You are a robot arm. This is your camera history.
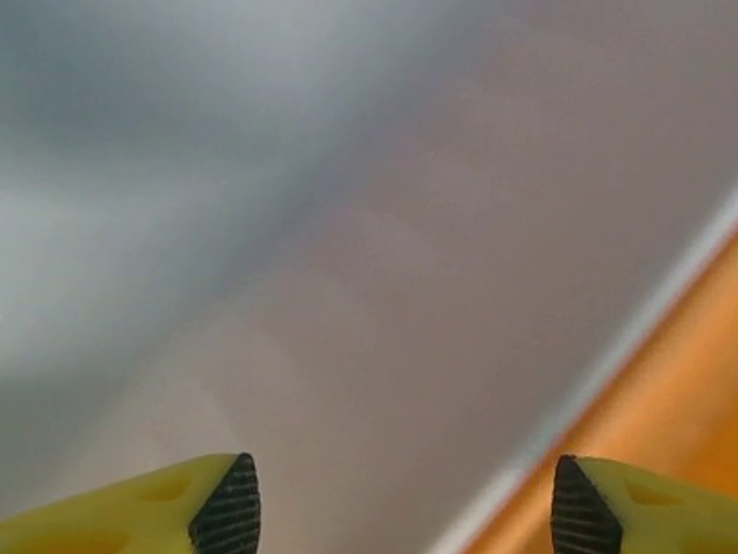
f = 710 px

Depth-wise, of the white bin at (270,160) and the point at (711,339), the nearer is the white bin at (270,160).
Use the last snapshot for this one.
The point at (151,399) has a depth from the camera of 14.0cm.
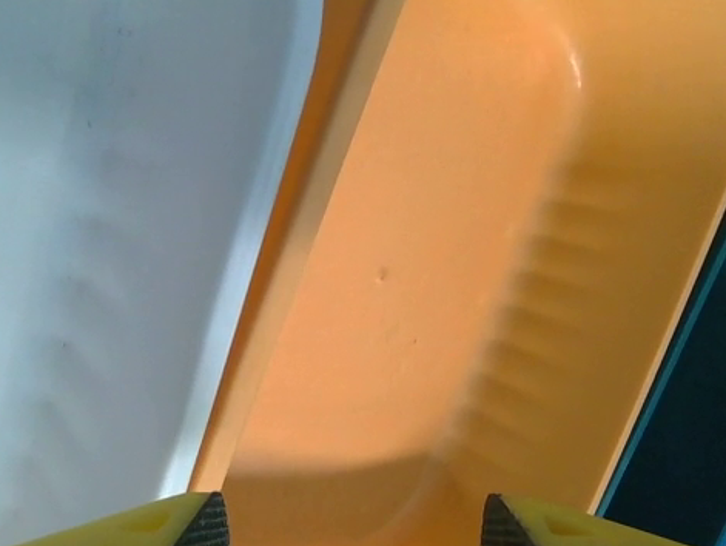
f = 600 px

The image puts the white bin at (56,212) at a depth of 13.4cm.
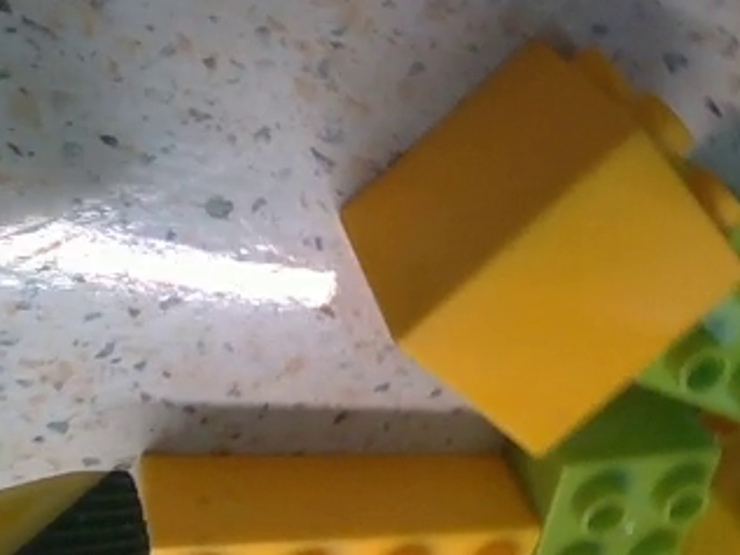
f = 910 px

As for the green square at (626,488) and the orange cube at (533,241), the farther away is the green square.
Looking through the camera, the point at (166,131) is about 11.9cm away.
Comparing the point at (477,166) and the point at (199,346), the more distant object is the point at (199,346).
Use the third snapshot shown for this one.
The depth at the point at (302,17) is 11.5cm.
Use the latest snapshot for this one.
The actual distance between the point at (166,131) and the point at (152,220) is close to 1.3cm.
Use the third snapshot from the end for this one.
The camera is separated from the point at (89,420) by 13.6cm.
